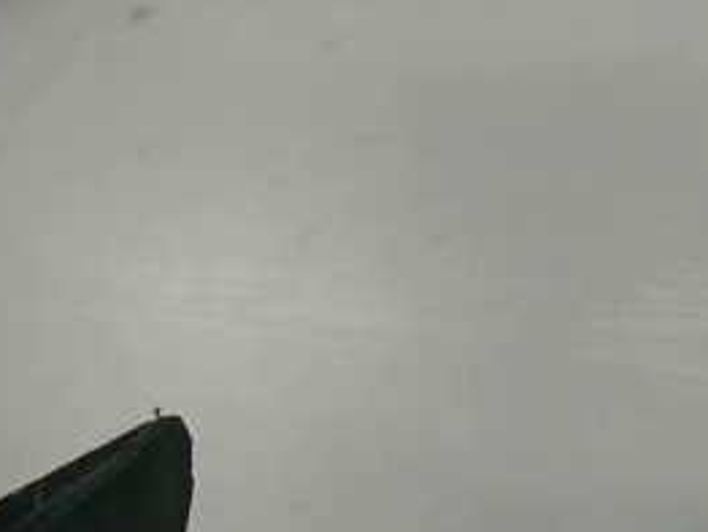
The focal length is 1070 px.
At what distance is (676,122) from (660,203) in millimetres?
25

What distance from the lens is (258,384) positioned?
13.41 inches

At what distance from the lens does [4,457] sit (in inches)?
14.53

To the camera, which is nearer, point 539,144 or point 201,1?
point 539,144

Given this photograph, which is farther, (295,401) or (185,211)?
(185,211)

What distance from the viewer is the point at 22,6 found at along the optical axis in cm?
39.0

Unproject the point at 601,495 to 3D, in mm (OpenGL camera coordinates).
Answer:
(71, -66, -299)

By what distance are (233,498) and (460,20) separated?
0.165 metres

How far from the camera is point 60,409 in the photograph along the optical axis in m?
0.364

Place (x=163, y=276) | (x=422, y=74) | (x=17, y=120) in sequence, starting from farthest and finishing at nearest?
1. (x=17, y=120)
2. (x=163, y=276)
3. (x=422, y=74)

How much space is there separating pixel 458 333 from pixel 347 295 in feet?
0.124

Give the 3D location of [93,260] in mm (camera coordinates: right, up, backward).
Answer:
(-85, 1, -367)

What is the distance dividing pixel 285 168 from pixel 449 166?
0.179 feet

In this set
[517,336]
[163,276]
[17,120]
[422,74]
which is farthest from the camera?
[17,120]

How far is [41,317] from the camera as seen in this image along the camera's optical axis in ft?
1.218

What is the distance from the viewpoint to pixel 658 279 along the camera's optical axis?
0.987 feet

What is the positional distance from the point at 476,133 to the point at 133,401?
0.140 metres

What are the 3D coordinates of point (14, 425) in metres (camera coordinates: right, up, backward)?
(-0.111, -0.053, -0.369)

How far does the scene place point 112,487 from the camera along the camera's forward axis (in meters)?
0.125

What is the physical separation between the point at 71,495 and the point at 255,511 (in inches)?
8.90

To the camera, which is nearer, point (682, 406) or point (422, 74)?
point (682, 406)

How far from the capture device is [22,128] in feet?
1.259

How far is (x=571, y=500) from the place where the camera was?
301 millimetres
